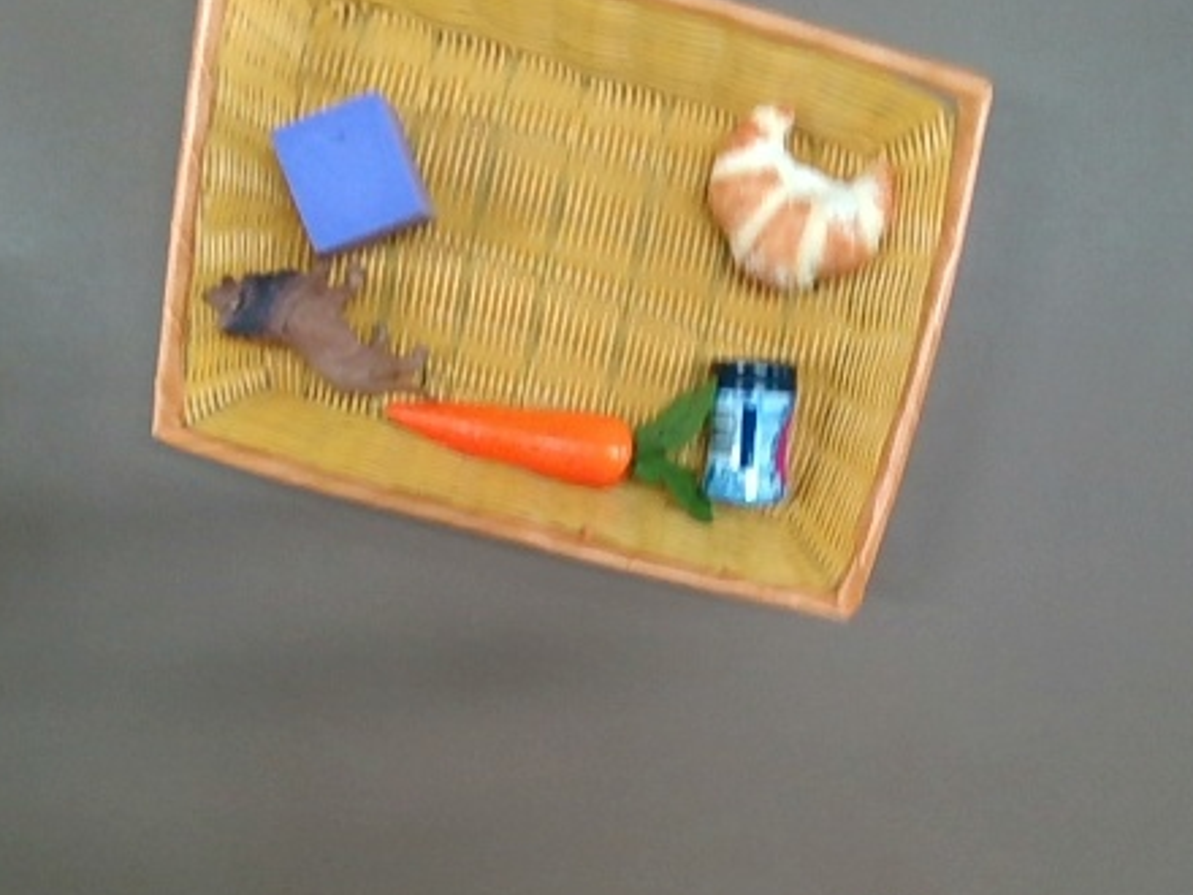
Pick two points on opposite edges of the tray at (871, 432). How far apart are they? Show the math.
True size ≈ 39.7 cm
Edges: (178, 154), (934, 351)
Size in the image = √((934 − 178)² + (351 − 154)²) = 781 px
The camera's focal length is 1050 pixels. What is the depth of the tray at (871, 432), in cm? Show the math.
Distance from the camera = focal length × true size / size in the image = 1050 × 39.7 / 781 = 53.4 cm
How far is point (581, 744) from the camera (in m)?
0.642
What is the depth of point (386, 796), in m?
0.645
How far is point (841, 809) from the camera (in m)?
0.657
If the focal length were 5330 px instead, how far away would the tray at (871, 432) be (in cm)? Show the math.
Distance from the camera = focal length × true size / size in the image = 5330 × 39.7 / 781 = 270.9 cm
